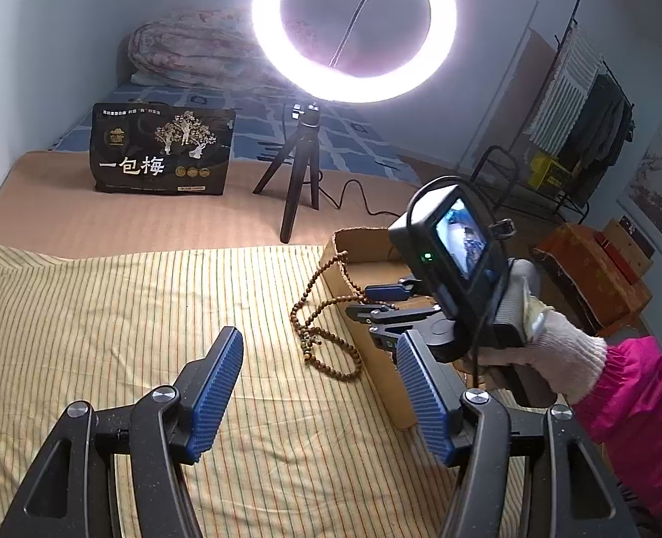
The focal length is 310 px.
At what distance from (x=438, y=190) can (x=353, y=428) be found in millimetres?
241

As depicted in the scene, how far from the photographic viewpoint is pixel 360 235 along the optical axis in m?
0.434

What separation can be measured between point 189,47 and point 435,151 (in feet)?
5.749

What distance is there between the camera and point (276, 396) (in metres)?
0.290

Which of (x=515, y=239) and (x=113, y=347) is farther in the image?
(x=515, y=239)

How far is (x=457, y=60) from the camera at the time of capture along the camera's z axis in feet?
5.001

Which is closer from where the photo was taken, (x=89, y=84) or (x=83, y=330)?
(x=83, y=330)

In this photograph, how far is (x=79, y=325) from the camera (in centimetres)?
25.1

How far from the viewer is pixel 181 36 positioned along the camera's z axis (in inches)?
29.29

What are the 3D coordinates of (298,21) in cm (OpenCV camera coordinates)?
(-3.8, -30.8, 29.7)

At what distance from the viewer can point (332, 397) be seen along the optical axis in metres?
0.309

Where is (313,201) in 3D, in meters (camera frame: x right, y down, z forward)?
(-0.031, -0.121, 0.548)

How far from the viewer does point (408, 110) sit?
175.4 cm

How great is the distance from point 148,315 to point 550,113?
7.421 ft

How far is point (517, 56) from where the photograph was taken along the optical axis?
1.513 m

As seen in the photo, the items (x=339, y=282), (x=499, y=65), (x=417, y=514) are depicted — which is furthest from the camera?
(x=499, y=65)

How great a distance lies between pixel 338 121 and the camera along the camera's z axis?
1056 millimetres

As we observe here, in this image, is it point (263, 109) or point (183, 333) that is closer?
point (183, 333)

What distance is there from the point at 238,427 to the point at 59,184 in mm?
490

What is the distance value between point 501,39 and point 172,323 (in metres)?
2.352

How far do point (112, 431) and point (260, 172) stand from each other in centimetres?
58.5

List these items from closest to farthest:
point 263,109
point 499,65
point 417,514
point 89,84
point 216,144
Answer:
point 417,514 → point 216,144 → point 89,84 → point 263,109 → point 499,65

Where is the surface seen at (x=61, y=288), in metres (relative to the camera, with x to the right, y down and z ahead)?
(-0.319, 0.028, 0.265)
